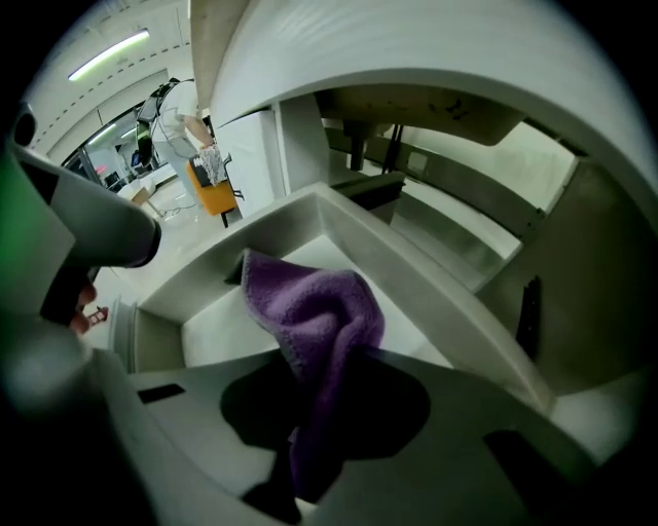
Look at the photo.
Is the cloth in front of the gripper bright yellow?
No, the cloth in front of the gripper is purple.
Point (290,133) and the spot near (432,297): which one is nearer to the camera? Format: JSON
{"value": "spot near (432,297)"}
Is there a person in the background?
Yes, a person in a light-coloured top is standing in the background on the left.
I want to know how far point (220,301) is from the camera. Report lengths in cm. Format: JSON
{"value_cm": 14.1}
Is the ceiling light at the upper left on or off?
The ceiling light is on.
